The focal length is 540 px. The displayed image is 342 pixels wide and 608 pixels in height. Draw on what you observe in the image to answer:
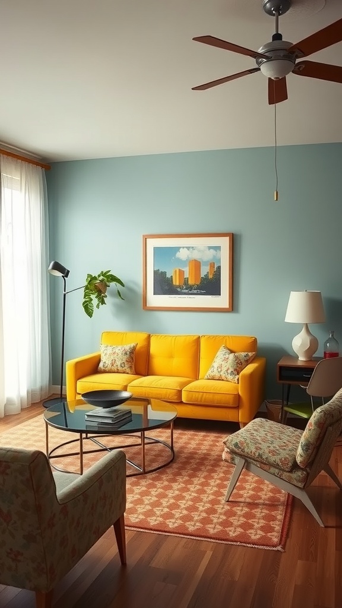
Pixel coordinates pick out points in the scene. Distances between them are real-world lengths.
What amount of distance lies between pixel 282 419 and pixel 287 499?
1.55 meters

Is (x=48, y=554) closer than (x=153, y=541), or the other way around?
(x=48, y=554)

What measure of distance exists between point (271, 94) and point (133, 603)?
9.03 ft

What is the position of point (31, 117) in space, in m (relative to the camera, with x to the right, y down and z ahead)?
(-1.19, -1.60, 4.65)

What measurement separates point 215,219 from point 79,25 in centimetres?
308

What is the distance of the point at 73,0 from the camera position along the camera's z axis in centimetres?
271

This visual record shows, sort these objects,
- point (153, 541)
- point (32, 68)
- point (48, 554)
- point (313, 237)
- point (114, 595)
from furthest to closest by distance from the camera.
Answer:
point (313, 237)
point (32, 68)
point (153, 541)
point (114, 595)
point (48, 554)

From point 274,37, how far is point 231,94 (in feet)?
4.69

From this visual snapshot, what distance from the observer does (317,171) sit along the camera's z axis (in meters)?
5.46

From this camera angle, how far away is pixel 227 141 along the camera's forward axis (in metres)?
5.39

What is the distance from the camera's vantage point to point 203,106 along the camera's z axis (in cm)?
429

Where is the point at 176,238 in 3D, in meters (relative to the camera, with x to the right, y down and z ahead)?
(0.06, -0.72, 5.92)

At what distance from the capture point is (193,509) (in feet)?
11.0

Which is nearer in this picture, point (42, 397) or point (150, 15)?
point (150, 15)

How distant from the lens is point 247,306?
575cm

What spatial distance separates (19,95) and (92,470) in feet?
9.61

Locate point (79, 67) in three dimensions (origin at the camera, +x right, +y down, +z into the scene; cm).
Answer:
(-59, -153, 351)

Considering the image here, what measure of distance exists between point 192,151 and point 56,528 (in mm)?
4555

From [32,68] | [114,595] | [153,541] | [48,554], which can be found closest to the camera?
[48,554]

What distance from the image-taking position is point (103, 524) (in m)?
2.47

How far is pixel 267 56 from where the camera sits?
2.57m

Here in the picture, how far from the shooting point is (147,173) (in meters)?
6.02

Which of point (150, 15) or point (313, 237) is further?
point (313, 237)
